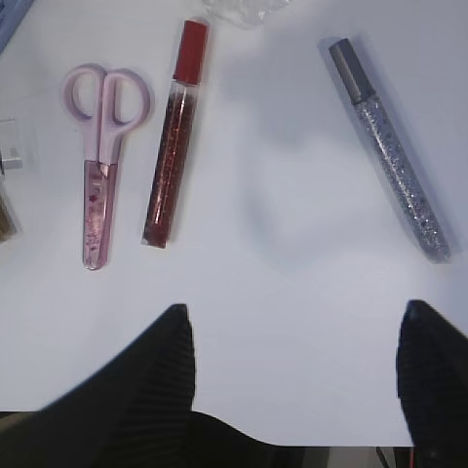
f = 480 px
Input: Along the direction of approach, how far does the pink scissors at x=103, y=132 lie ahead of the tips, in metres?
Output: about 0.181 m
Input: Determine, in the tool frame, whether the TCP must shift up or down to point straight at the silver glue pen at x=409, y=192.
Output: down
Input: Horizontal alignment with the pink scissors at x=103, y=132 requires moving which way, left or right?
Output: left
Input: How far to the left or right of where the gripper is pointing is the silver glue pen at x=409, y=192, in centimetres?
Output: 6.4 cm to the right
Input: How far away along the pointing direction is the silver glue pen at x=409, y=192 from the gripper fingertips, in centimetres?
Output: about 13.4 cm
